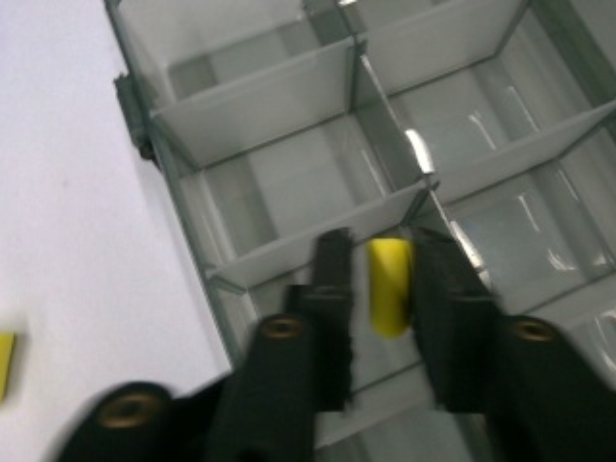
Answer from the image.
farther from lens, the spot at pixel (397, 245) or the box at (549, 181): The box at (549, 181).
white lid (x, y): Not visible.
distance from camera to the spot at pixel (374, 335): 14.0 cm.
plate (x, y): Not visible.
